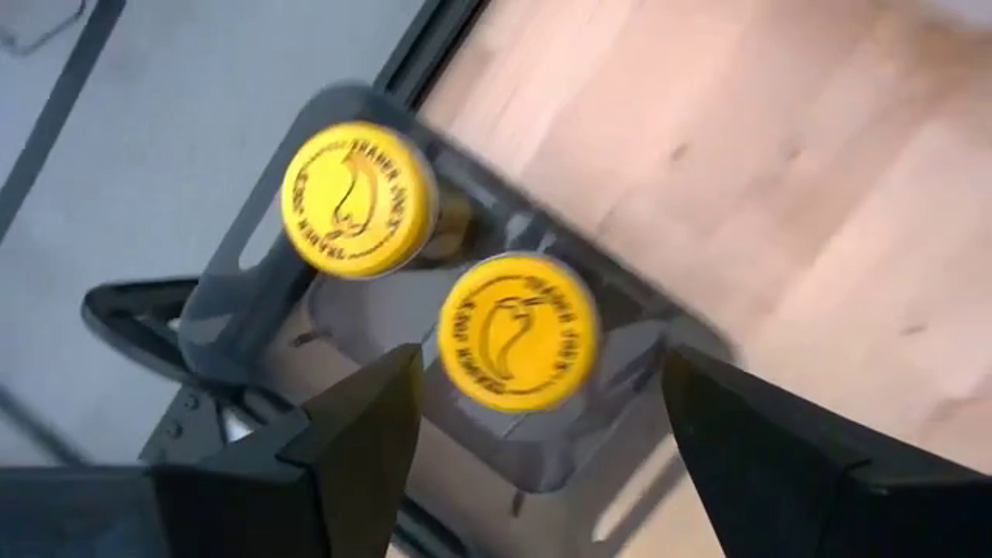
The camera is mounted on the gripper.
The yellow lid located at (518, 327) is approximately 4.9 centimetres in width.
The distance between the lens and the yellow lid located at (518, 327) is 15.3 centimetres.
